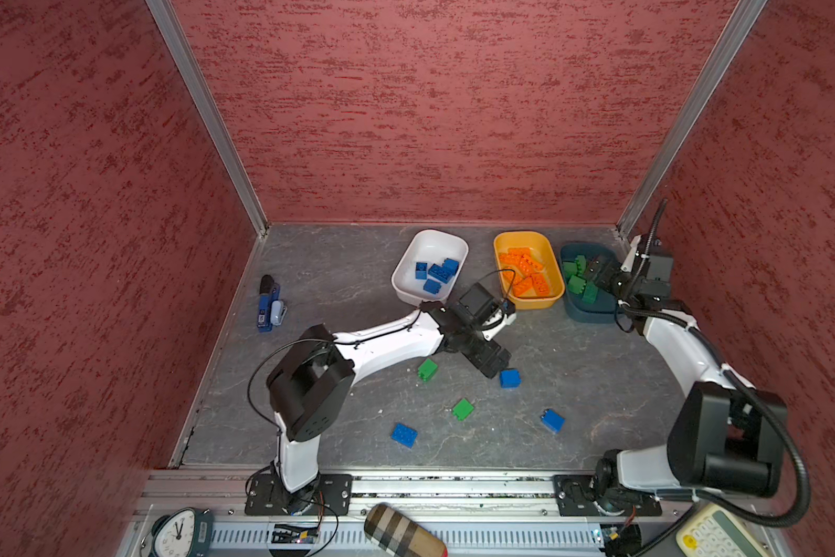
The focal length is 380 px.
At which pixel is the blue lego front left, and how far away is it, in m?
(404, 434), 0.813 m
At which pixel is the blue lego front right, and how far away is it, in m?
(552, 420), 0.856 m
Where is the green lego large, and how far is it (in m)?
(427, 368), 0.904 m
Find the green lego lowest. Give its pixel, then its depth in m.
(464, 409), 0.859 m
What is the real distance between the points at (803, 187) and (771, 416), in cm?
51.6
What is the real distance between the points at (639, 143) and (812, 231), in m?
0.474
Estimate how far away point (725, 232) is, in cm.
86.5
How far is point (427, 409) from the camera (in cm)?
86.9
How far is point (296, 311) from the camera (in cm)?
103.5
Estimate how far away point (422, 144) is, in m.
1.035
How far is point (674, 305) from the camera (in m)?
0.630
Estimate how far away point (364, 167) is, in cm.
109.5
